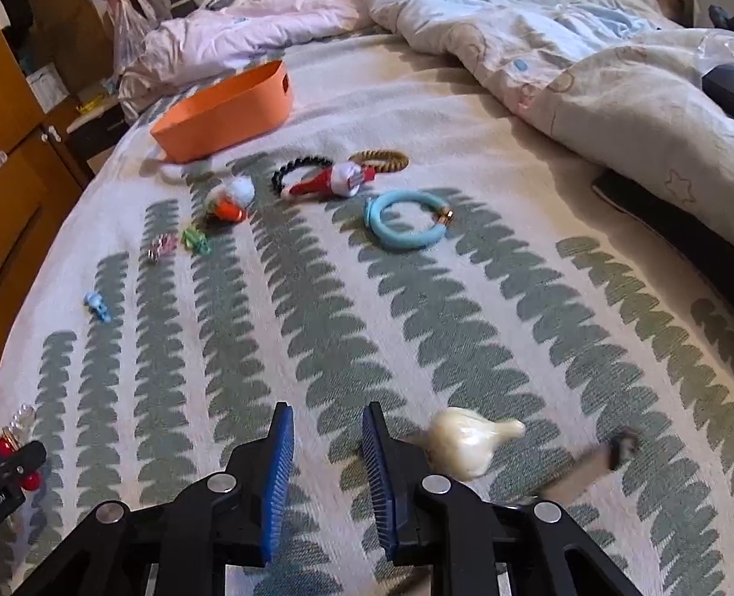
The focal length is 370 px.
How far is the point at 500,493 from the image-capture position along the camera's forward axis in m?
0.151

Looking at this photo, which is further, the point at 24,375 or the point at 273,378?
the point at 24,375

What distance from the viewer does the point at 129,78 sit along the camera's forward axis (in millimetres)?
752

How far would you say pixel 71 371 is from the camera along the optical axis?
9.71 inches

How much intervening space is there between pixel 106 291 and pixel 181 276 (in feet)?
0.332

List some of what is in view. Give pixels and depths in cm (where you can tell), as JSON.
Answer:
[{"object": "quilt", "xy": [573, 37]}, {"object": "cream pom-pom clip", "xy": [465, 440], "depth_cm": 14.4}, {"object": "teal bracelet", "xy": [407, 221]}, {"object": "woven hair tie", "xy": [380, 161]}]

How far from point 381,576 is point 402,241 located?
19.6 centimetres

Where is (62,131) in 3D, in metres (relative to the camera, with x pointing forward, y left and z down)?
(1.130, 1.321, -0.787)

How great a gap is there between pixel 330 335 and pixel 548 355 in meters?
0.124

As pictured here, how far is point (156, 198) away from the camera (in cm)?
40.7

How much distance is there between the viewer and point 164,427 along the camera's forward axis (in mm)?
206

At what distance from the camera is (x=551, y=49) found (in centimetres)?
33.9

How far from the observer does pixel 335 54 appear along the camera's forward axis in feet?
2.172

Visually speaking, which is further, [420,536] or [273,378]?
[273,378]

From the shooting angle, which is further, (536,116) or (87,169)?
(87,169)

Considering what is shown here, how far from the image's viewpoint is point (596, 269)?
22.2cm

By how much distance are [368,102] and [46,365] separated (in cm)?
47.7

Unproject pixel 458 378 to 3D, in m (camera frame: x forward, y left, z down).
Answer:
(0.187, -0.048, 0.041)
